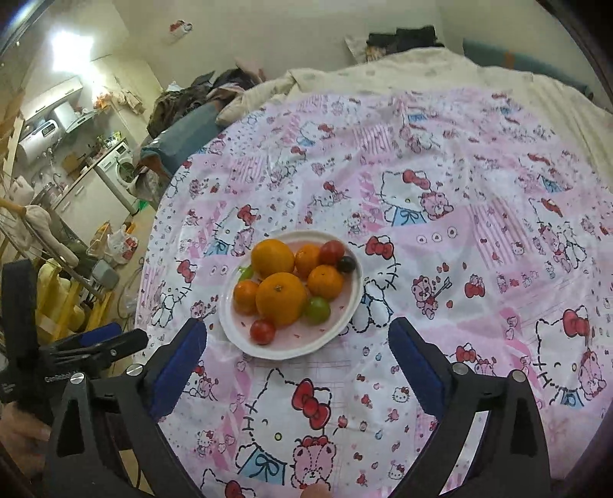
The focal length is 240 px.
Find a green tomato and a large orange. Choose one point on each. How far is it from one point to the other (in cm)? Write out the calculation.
Green tomato: at (318, 308), depth: about 26.8 cm
Large orange: at (282, 293), depth: about 26.5 cm
Gap in the image plane: about 4.5 cm
Depth gap = 26.8 - 26.5 = 0.3 cm
Distance = sqrt(gap in the image plane^2 + depth gap^2) = sqrt(4.5^2 + 0.3^2) = 4.5 cm
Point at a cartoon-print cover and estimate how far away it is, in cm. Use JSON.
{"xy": [477, 225], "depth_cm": 24.7}
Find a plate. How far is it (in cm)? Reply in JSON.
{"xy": [299, 339], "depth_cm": 26.9}
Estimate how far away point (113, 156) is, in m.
1.920
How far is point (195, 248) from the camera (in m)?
0.422
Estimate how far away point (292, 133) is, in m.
0.563
